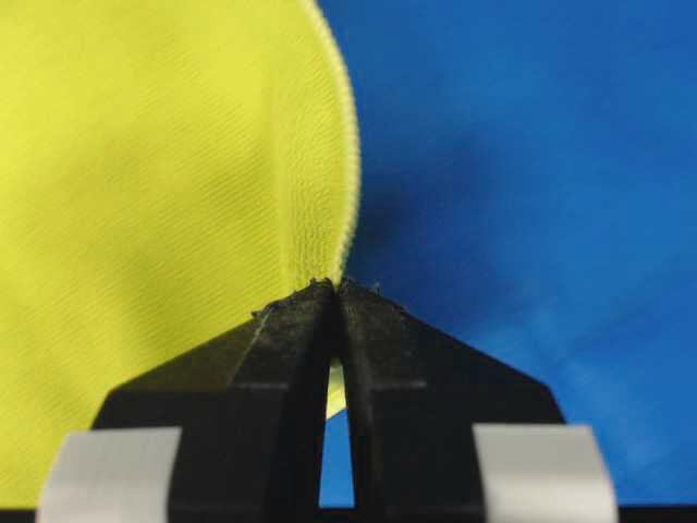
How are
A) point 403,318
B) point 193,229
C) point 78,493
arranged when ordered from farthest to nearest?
point 193,229, point 403,318, point 78,493

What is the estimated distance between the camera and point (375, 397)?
85 mm

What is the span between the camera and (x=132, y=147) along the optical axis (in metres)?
0.21

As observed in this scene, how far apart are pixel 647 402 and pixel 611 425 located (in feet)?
0.04

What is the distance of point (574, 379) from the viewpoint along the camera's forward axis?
218mm

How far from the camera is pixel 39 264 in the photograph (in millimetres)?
214

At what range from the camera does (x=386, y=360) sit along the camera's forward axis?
0.323 feet

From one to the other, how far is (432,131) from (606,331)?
0.08m

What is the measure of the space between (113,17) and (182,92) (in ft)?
0.11

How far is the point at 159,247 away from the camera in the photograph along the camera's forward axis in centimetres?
20.8

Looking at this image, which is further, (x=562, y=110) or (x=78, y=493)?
(x=562, y=110)

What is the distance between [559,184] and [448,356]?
0.474 feet

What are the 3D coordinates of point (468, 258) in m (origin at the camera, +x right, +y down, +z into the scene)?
(0.039, -0.004, 0.223)

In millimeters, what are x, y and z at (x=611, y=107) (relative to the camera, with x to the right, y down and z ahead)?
(87, -54, 231)

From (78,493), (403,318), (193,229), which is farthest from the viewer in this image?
(193,229)

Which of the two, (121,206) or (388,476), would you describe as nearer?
(388,476)

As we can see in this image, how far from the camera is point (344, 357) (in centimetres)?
13.1

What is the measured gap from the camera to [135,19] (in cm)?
21.7

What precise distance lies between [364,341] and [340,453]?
118mm

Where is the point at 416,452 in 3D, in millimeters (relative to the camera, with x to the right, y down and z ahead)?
(8, 20, 77)

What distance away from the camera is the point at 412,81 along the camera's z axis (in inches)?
9.05

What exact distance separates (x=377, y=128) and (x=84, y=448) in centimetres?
16.8

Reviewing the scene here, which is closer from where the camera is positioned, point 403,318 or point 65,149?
point 403,318
